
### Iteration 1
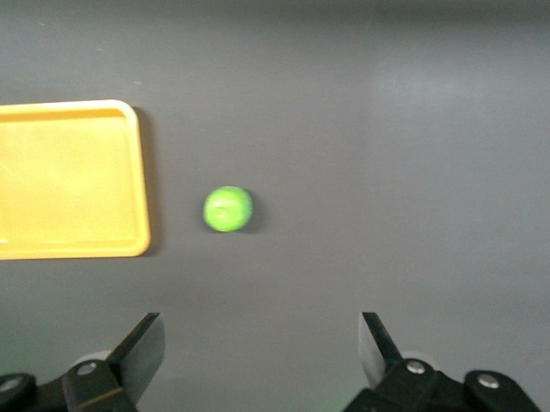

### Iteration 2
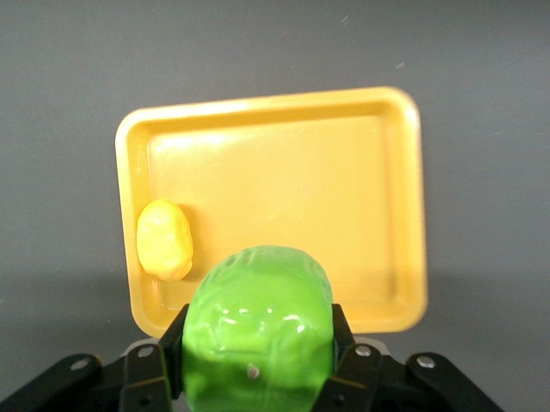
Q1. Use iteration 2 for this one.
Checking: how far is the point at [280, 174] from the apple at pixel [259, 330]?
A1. roughly 27.7 cm

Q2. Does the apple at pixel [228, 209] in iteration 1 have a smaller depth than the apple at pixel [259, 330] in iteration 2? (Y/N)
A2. N

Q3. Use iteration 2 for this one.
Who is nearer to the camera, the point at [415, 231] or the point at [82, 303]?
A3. the point at [415, 231]

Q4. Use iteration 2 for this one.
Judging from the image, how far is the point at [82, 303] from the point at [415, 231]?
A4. roughly 41.2 cm

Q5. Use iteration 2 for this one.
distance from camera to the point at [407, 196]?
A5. roughly 35.8 cm

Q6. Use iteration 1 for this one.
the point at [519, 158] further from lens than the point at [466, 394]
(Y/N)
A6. Y

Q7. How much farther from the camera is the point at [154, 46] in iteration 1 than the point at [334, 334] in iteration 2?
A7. 42.0 cm

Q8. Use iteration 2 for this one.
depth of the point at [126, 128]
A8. roughly 37.3 cm

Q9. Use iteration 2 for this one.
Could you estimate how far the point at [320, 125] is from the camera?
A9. roughly 38.5 cm

